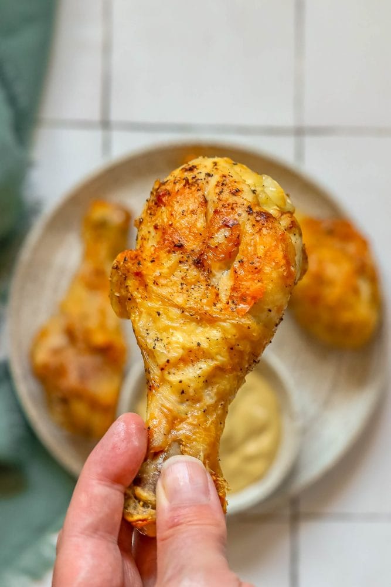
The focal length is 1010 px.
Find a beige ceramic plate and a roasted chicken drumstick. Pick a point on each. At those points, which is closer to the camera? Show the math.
Beige ceramic plate: pixel (305, 360), depth: about 54.1 cm
Roasted chicken drumstick: pixel (201, 307), depth: about 35.1 cm
Comparison: 35.1 < 54.1
Closer: roasted chicken drumstick
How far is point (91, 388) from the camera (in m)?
0.508
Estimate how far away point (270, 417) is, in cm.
51.6
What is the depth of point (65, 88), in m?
0.565
